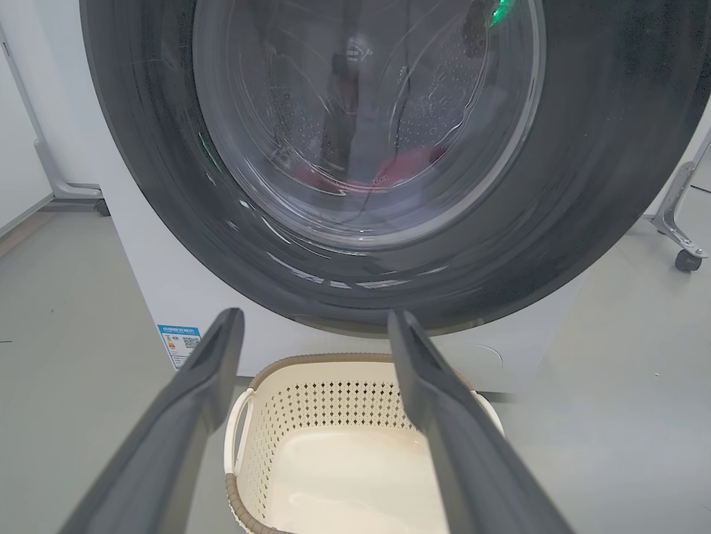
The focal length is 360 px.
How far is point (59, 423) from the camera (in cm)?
56.7
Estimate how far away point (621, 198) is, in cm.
27.3
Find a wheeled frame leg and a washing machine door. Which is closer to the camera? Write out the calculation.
Wheeled frame leg: pixel (670, 219), depth ≈ 96.6 cm
Washing machine door: pixel (589, 186), depth ≈ 30.6 cm
Depths: 30.6 < 96.6
Closer: washing machine door
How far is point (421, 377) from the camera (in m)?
0.080
